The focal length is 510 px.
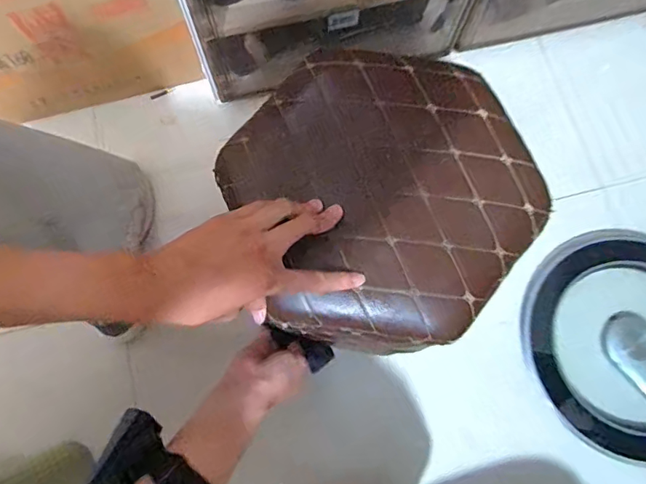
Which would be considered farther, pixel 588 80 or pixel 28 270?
pixel 588 80

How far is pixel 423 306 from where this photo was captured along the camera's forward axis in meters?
0.445

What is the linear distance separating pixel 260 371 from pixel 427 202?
0.231 meters

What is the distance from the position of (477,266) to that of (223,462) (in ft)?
0.910

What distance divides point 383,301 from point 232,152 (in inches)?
7.95

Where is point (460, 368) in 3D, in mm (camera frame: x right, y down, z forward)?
(229, 210, 869)

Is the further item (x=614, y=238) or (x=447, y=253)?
(x=614, y=238)

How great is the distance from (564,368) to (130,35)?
83.6cm

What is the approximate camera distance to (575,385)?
2.611 feet

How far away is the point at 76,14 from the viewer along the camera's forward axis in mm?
673

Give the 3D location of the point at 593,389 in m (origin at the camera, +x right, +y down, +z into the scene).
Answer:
(0.405, 0.221, 0.787)

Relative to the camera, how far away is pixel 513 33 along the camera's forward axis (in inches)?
36.40

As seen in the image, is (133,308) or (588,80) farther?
(588,80)

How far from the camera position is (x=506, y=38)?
3.032 ft

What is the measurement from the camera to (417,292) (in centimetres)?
44.0

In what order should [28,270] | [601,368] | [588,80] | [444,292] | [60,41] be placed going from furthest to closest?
[588,80], [601,368], [60,41], [444,292], [28,270]

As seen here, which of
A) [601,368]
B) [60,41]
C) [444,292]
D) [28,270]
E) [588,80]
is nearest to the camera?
[28,270]

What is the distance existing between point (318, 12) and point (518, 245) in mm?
467

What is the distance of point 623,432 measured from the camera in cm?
77.0

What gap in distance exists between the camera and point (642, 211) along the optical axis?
0.883m

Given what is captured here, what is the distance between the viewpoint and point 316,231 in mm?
443

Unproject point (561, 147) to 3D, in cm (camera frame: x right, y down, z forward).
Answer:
(42.2, -16.8, 91.0)

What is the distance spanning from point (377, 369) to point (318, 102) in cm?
46.8
